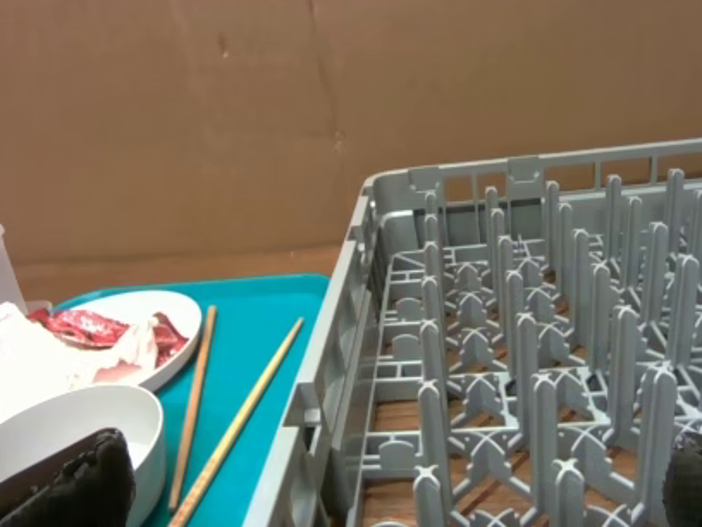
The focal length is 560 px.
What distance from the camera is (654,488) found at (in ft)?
0.85

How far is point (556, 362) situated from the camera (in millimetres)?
391

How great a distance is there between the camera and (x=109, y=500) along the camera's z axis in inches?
3.65

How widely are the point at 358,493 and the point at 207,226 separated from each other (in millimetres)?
454

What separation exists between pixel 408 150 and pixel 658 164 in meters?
0.25

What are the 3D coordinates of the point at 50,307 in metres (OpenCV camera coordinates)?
(-0.313, 0.046, 0.611)

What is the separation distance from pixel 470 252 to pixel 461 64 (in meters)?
0.19

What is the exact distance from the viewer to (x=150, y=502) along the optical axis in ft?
1.07

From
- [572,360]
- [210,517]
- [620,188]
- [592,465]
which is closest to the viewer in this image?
[592,465]

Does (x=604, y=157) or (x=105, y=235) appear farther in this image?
(x=105, y=235)

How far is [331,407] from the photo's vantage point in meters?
0.29

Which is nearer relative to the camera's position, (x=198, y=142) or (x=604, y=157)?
(x=604, y=157)

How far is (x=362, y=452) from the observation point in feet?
1.08

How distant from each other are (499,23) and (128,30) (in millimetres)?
384

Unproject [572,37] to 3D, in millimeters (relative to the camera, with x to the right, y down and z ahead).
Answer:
(211, -216, 512)

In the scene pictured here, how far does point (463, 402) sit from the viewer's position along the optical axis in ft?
1.21

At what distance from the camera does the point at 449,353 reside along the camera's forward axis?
418 millimetres

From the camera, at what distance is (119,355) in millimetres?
459

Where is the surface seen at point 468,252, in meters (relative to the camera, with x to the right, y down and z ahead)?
(0.118, -0.011, 0.548)

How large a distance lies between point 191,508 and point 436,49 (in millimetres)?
447

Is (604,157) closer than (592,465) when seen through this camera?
No

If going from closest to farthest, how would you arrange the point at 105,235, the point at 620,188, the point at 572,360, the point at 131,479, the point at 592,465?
the point at 131,479 < the point at 592,465 < the point at 572,360 < the point at 620,188 < the point at 105,235

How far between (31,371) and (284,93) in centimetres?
34.7
